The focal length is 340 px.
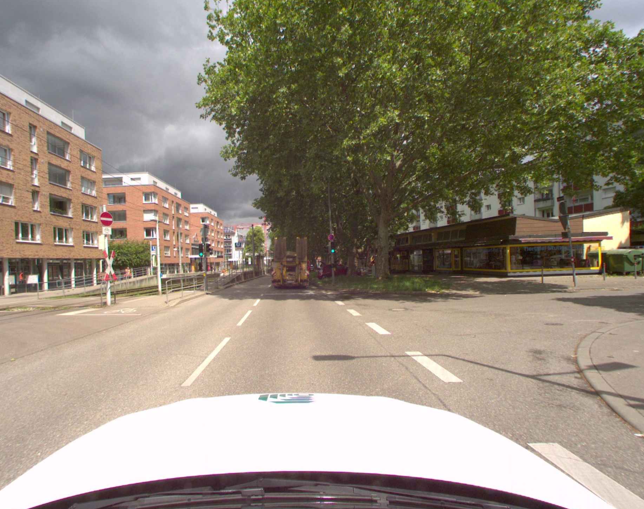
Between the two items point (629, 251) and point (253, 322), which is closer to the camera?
point (253, 322)

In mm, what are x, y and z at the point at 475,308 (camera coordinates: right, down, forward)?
(4728, 1680, 11351)

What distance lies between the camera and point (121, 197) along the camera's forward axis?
52.1m

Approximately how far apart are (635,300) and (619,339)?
7.17 meters

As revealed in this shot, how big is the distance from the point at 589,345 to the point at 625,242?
24108 millimetres

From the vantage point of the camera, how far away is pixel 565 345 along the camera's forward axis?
21.3 ft

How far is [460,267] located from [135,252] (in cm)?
3704

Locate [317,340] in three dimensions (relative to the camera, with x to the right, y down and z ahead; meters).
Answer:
(-0.13, 1.73, 6.96)

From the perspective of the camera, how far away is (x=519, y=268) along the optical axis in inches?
905

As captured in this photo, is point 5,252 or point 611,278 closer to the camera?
point 611,278

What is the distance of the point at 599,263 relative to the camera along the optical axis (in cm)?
2297

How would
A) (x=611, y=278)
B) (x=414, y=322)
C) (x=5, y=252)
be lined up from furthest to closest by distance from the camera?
(x=5, y=252) → (x=611, y=278) → (x=414, y=322)

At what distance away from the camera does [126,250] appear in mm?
38933

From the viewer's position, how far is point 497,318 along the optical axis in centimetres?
942

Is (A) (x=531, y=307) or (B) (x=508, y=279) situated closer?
(A) (x=531, y=307)

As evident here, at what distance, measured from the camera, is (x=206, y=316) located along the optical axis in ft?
33.5

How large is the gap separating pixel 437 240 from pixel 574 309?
2160 cm

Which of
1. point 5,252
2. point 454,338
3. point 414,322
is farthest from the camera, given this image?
point 5,252

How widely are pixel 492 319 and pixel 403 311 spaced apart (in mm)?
2616

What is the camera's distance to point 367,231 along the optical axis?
94.9 feet

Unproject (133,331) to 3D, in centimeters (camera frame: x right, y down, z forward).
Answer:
(-463, 185, 775)

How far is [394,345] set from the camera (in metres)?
6.51

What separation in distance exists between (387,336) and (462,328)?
6.70 ft
